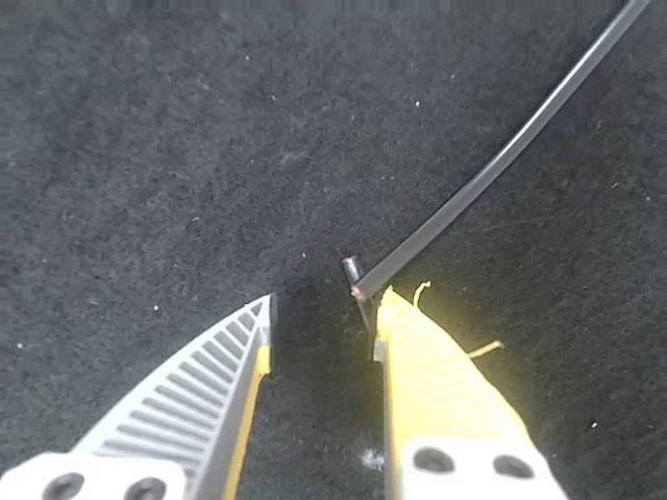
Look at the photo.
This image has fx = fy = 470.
[request] Quick one: depth of pixel 136,403 in m?
[reply] 0.087
[request] In this picture, how far from the camera is pixel 440,146 in m?
[reply] 0.127
[request] In the actual world, pixel 206,61 is how far from pixel 402,171 in m?
[reply] 0.057
